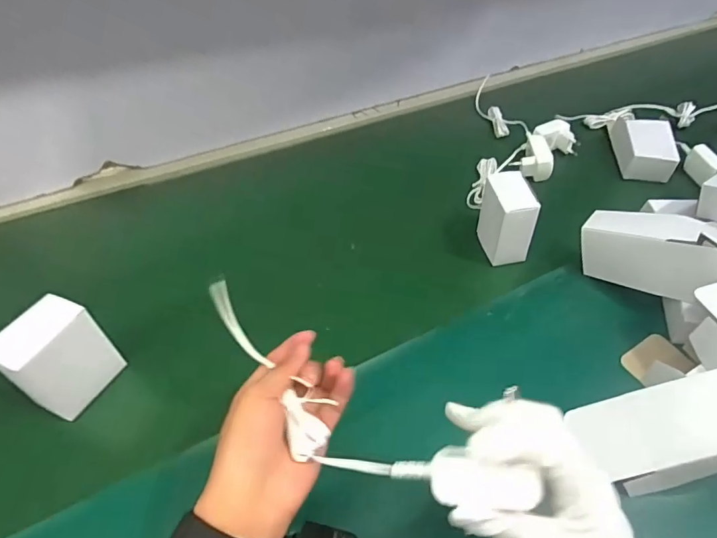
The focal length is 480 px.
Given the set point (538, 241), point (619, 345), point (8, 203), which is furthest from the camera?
point (8, 203)

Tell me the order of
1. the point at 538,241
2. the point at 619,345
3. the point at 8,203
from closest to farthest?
the point at 619,345, the point at 538,241, the point at 8,203

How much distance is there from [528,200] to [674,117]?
47.2 centimetres

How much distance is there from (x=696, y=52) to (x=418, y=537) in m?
1.157

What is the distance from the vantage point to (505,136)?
0.738 m

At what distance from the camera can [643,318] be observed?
496 millimetres

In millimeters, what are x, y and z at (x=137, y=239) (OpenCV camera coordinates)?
(-307, -41, 738)

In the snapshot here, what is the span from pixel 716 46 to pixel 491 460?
1198 millimetres

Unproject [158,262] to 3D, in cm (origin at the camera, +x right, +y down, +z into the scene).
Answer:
(-28.4, -0.9, 75.0)

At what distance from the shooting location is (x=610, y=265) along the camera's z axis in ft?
1.656

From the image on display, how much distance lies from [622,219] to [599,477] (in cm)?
35.4

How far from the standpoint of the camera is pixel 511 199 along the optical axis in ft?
1.679

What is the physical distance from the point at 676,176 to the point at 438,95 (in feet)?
1.334

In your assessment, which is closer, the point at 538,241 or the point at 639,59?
the point at 538,241

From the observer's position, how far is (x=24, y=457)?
0.645m

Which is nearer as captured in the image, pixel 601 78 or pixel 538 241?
pixel 538 241

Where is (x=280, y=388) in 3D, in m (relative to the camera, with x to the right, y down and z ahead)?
(-0.049, 0.078, 0.326)

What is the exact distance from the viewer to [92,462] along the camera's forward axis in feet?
2.252

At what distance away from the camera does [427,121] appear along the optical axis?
0.783 metres

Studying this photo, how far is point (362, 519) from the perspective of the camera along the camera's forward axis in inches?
16.17

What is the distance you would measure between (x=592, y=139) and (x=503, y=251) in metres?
0.344

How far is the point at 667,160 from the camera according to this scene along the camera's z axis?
62.4cm

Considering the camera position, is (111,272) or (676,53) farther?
(676,53)
